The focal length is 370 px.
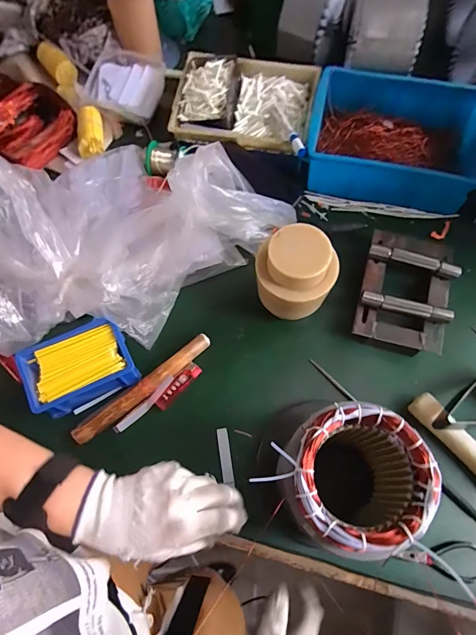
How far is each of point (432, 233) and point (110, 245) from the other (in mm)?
548

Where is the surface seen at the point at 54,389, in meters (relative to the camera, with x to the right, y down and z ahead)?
(-0.254, 0.105, 0.502)

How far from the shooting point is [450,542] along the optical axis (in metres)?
0.442

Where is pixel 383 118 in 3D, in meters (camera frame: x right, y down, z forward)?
(0.276, -0.360, 0.759)

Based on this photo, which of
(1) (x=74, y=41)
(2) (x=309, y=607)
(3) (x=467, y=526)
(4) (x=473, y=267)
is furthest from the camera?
(1) (x=74, y=41)

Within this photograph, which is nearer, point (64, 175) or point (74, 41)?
point (64, 175)

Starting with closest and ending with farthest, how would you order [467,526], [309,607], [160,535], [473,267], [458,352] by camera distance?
[160,535]
[309,607]
[467,526]
[458,352]
[473,267]

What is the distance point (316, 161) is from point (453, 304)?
0.379 metres

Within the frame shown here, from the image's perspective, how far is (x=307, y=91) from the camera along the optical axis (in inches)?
30.33

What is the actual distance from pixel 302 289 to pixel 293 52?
54.2 centimetres

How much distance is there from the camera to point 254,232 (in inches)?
25.76

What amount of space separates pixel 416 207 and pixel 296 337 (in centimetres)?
34.4

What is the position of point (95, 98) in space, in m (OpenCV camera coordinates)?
(-0.274, -0.406, 0.799)

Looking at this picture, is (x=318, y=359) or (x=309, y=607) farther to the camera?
(x=318, y=359)

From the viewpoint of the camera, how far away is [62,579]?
209 millimetres

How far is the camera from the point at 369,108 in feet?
2.485

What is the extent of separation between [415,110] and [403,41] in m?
0.106

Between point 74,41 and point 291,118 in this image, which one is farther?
point 74,41

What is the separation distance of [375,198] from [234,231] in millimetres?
277

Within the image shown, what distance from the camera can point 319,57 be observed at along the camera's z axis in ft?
2.662

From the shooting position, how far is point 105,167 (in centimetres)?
72.7

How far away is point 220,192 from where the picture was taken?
541mm

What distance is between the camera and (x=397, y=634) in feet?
3.219
